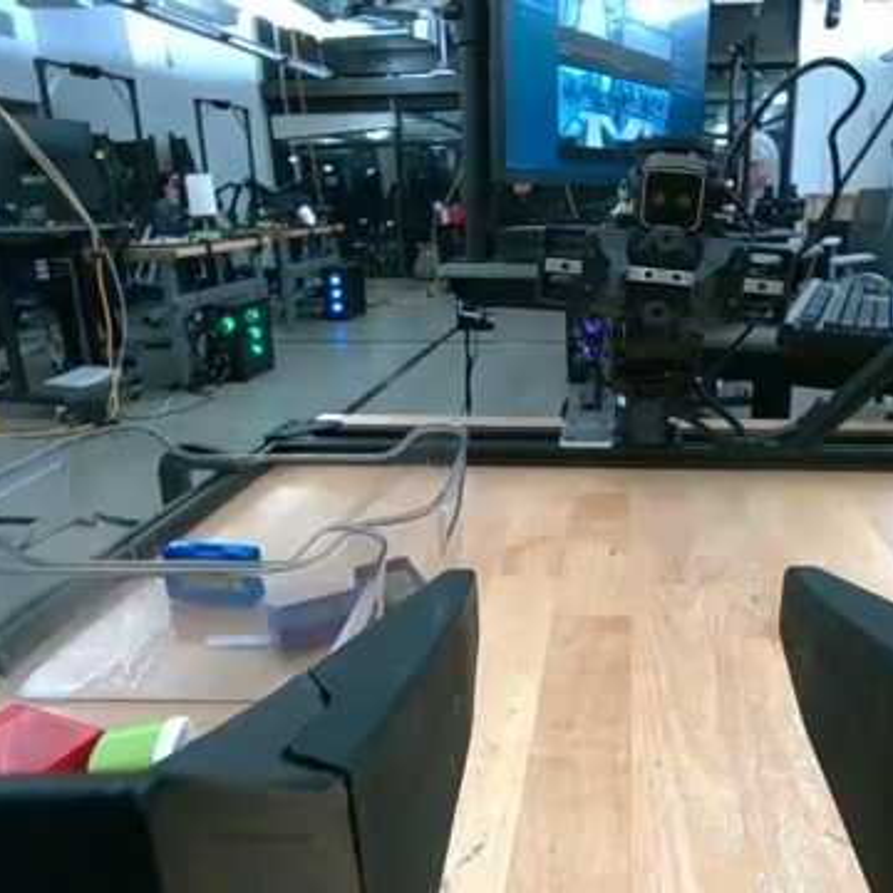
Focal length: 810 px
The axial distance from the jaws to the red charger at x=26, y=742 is 6.9 in.
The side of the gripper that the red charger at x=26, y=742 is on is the left.
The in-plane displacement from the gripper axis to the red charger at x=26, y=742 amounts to 9.1 in left and 6.8 in down.
